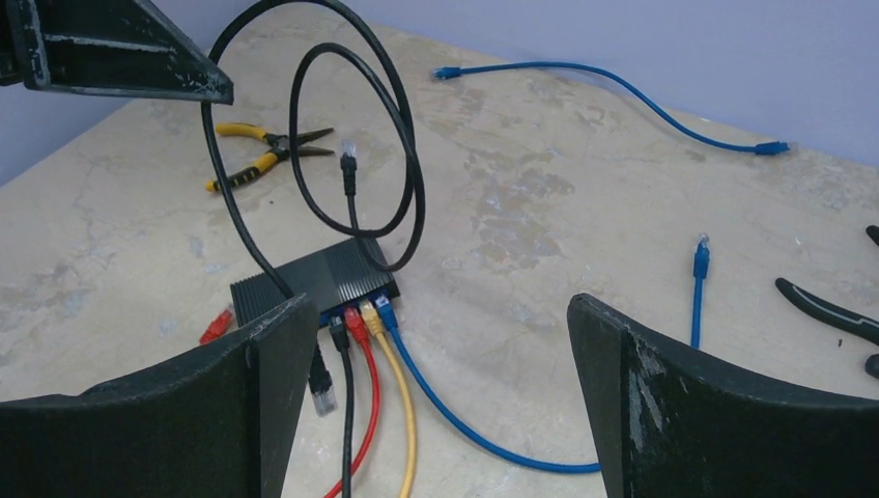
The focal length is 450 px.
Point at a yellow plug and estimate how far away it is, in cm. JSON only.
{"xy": [367, 310], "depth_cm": 39.6}
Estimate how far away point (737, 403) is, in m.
0.064
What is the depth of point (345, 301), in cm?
39.4
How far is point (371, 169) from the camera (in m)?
0.520
